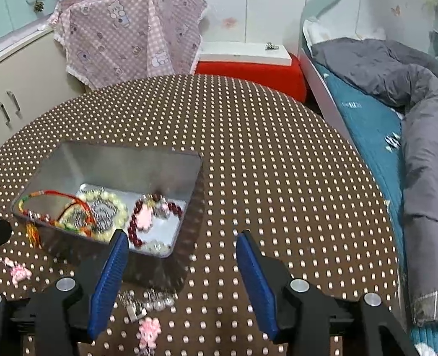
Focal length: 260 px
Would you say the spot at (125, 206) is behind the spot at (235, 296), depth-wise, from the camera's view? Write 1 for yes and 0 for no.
1
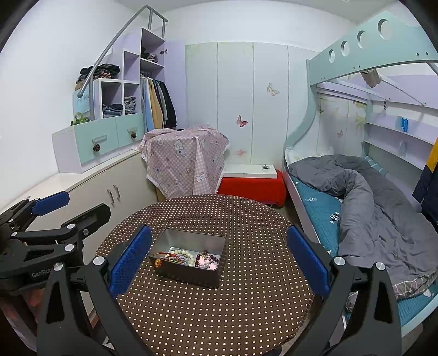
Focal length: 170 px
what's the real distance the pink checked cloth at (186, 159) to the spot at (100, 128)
From the pink checked cloth at (186, 159) to the spot at (100, 128) it is 26.5 inches.
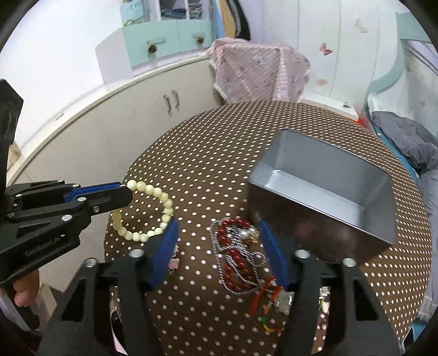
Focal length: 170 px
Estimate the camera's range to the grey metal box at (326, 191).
The grey metal box at (326, 191) appears at a camera distance of 7.3 inches.
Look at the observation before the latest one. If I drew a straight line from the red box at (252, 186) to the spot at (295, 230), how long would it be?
A straight line from the red box at (252, 186) to the spot at (295, 230) would be 62.3 inches long.
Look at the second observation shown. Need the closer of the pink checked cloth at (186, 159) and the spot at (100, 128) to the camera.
From the camera's viewpoint, the closer of the pink checked cloth at (186, 159) and the spot at (100, 128) is the spot at (100, 128).
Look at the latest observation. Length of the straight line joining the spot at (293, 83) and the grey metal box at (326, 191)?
A straight line from the spot at (293, 83) to the grey metal box at (326, 191) would be 48.0 inches long.
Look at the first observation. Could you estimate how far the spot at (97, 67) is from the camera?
Measured from the camera, the spot at (97, 67) is 40.6 inches away.
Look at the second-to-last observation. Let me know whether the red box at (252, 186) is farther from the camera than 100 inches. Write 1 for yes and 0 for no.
0
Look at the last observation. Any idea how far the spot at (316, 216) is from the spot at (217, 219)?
The spot at (217, 219) lies at a distance from the spot at (316, 216) of about 4.2 inches.
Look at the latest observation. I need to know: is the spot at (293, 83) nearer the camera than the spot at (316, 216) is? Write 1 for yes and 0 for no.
0
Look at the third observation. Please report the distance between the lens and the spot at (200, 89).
The camera is separated from the spot at (200, 89) by 37.6 inches.
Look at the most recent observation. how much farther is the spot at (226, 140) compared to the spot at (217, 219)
The depth gap between the spot at (217, 219) and the farther spot at (226, 140) is 4.0 inches.
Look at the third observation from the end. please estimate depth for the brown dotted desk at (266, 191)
Relative to the camera, the brown dotted desk at (266, 191) sits at a depth of 10.6 inches.
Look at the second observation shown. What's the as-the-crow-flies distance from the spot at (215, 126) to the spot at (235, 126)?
Between the spot at (215, 126) and the spot at (235, 126), the distance is 8.7 inches.
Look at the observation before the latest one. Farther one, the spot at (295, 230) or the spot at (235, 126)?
Of the spot at (295, 230) and the spot at (235, 126), the one farther from the camera is the spot at (235, 126).
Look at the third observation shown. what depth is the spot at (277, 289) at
The photo places the spot at (277, 289) at a depth of 4.6 inches.
